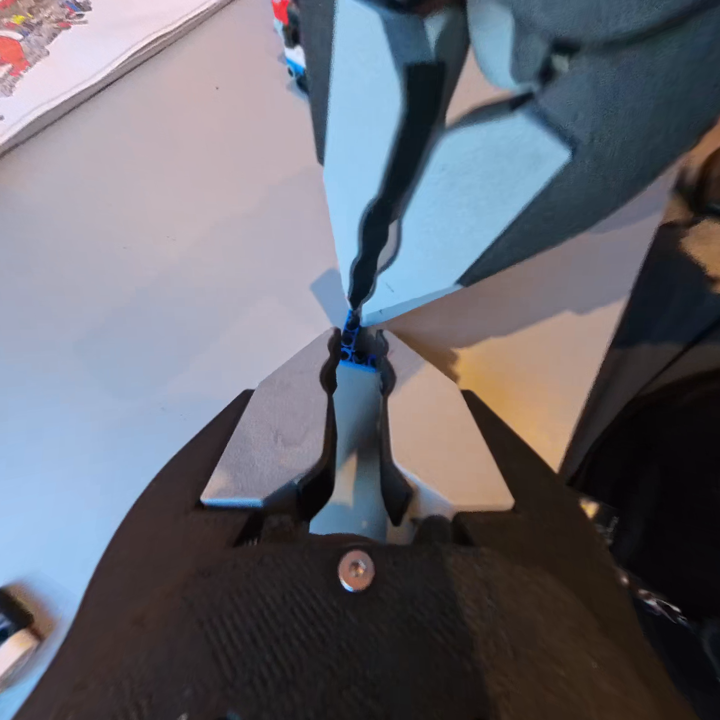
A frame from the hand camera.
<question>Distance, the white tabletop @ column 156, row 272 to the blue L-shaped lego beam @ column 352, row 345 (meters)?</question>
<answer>0.120m</answer>
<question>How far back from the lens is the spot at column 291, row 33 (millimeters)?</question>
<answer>183mm</answer>
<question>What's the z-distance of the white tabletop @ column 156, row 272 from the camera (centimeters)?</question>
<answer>17.0cm</answer>
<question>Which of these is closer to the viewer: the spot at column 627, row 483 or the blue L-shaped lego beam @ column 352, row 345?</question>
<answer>The blue L-shaped lego beam @ column 352, row 345</answer>
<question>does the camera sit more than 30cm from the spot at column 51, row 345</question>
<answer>No</answer>
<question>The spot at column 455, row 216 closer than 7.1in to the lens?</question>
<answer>Yes</answer>
